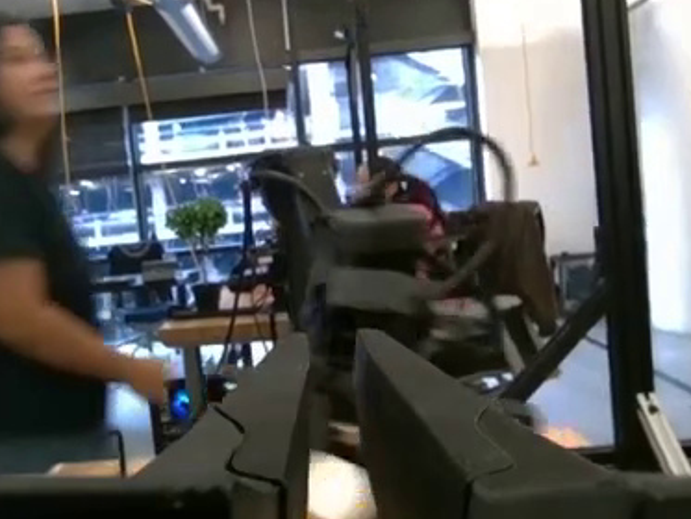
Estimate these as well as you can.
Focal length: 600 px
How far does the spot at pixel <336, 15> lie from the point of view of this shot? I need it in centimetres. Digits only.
466.2

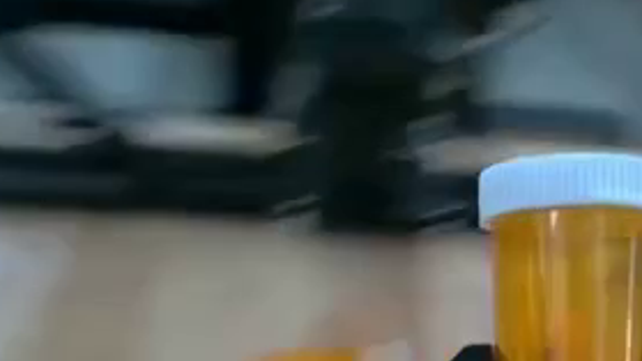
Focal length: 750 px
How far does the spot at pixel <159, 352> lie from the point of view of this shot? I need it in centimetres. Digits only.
44.0

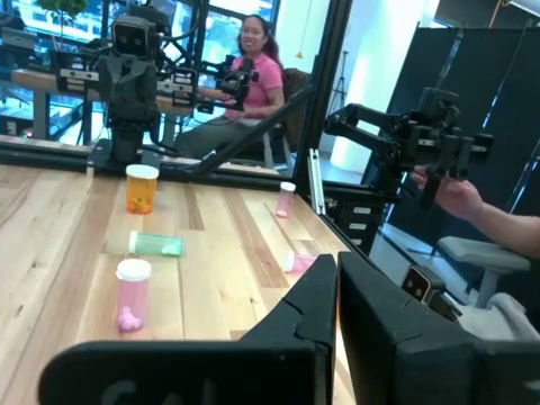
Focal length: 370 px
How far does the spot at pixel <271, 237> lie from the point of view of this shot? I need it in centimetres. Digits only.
58.5

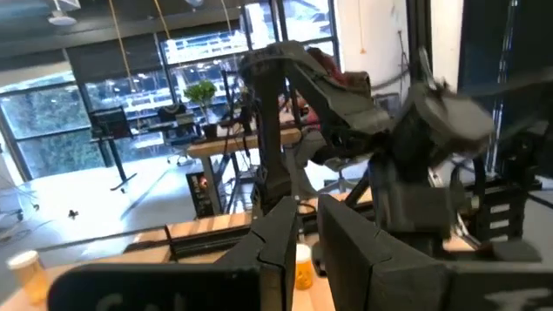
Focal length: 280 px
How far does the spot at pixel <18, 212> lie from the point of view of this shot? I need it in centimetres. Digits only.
335.5

